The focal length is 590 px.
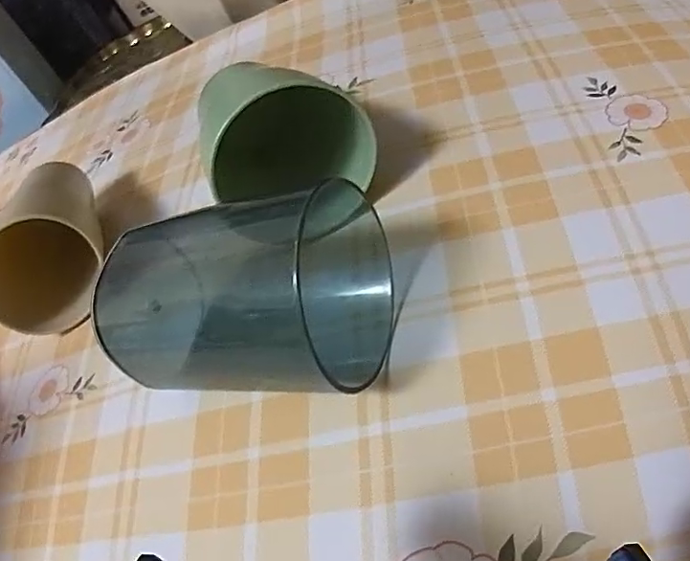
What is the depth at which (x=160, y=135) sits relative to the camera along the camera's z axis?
40.9 centimetres

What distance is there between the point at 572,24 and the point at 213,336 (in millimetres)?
288

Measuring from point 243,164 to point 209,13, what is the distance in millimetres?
332

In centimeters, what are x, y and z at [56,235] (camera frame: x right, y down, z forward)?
(-17.7, -3.5, 33.8)

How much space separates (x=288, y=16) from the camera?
461 millimetres

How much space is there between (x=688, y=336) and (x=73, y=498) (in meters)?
0.252

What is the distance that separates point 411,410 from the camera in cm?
19.4

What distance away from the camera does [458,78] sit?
1.036 feet

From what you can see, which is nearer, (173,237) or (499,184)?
(173,237)

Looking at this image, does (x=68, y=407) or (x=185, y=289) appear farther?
(x=68, y=407)

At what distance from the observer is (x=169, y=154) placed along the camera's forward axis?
0.383 metres

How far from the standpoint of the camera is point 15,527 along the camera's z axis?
0.755 feet

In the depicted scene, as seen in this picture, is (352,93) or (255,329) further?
(352,93)

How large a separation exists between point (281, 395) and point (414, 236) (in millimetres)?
85

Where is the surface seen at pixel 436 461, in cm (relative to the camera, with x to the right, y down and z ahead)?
(2.9, 5.7, 17.8)

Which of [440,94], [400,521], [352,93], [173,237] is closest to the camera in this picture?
[400,521]

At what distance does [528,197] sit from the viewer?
0.238 m

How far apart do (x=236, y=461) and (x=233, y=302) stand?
6.8 centimetres

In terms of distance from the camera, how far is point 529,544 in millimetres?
151

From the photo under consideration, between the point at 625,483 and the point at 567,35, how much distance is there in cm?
26.8

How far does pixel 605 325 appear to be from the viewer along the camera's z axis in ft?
0.614

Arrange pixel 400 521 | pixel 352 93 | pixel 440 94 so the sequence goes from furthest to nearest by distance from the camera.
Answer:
pixel 352 93 > pixel 440 94 > pixel 400 521

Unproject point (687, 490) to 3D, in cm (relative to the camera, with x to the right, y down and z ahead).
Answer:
(9.9, 5.6, 14.2)
